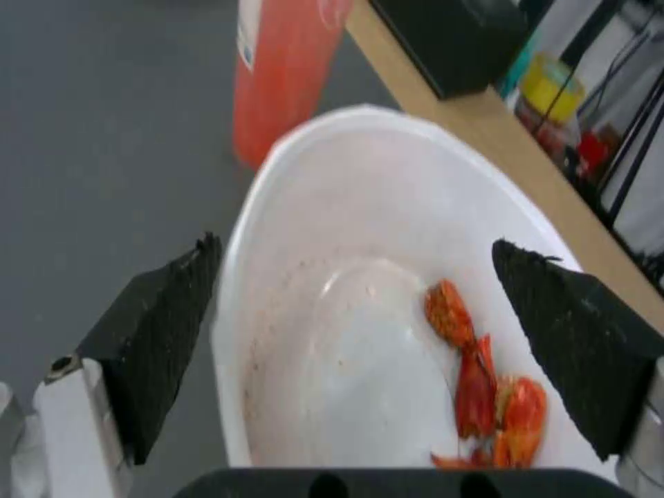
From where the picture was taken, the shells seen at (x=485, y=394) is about 225 mm away.
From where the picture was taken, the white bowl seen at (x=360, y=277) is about 265 mm away.
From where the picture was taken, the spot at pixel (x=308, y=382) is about 217 mm away.
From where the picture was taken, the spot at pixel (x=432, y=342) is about 260 mm away.
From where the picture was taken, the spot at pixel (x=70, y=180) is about 219 mm away.
